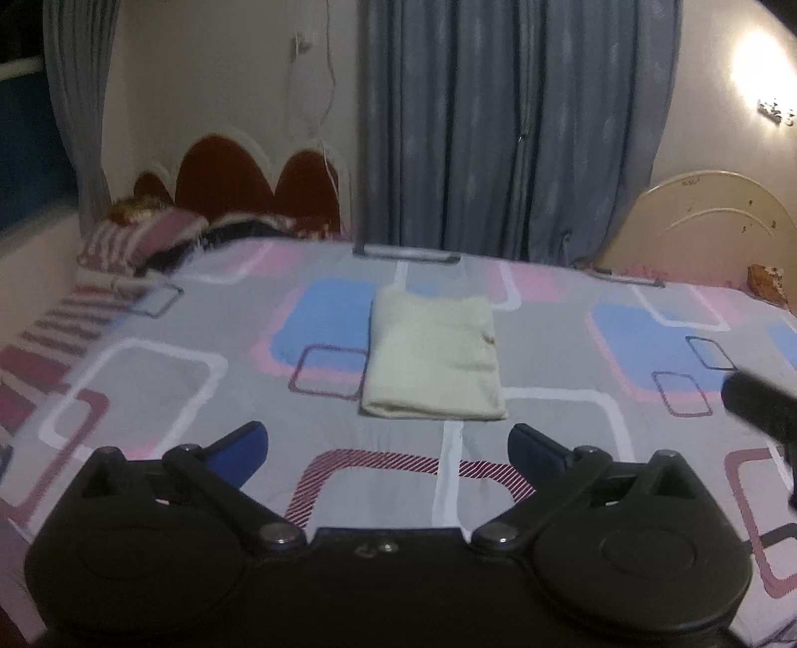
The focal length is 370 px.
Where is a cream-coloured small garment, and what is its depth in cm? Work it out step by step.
Location: (433, 363)
Endpoints: (370, 349), (497, 363)
Apparent size = √((497 − 370)² + (363 − 349)²) = 128 px
Real size ≈ 17.4 cm
Depth = focal length × real size / apparent size = 370 × 17.4 / 128 = 50.3 cm
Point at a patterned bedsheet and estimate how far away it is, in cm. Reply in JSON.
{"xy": [618, 368], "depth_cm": 51.2}
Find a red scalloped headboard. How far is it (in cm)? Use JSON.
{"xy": [219, 178], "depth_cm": 163.5}
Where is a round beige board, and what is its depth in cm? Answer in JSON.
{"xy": [698, 228], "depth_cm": 133.2}
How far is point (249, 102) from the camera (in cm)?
145.3
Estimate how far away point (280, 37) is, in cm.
126.7
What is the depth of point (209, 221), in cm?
158.6
